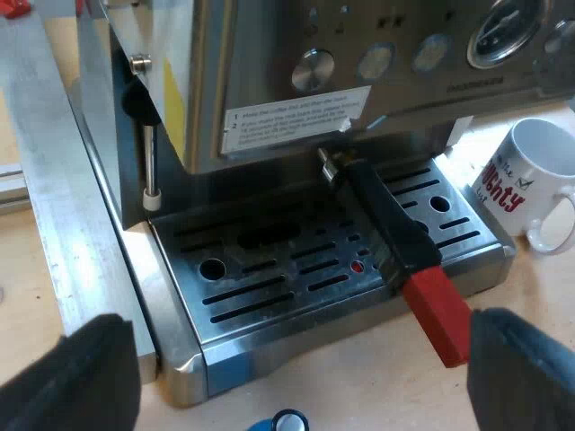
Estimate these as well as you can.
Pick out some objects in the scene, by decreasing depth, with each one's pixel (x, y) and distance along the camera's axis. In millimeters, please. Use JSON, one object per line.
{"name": "white mug", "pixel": [532, 170], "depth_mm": 505}
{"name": "metal bar", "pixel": [5, 208], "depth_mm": 461}
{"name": "metal bar", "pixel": [7, 170], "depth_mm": 456}
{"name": "metal bar", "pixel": [12, 189], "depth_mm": 448}
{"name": "metal bar", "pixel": [90, 275], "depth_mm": 391}
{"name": "metal bar", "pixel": [150, 133], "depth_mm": 343}
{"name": "silver espresso machine", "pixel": [203, 124], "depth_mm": 216}

